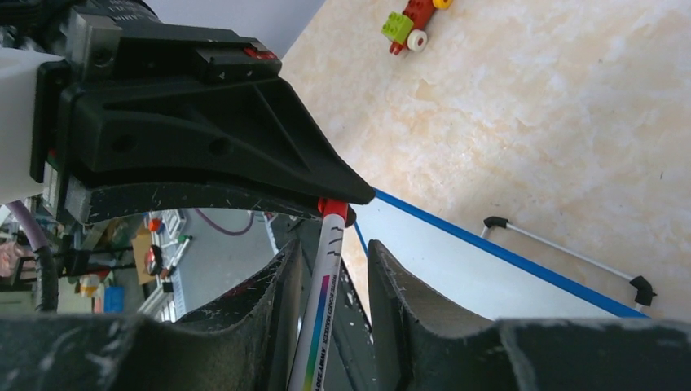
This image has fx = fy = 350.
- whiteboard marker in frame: Yes
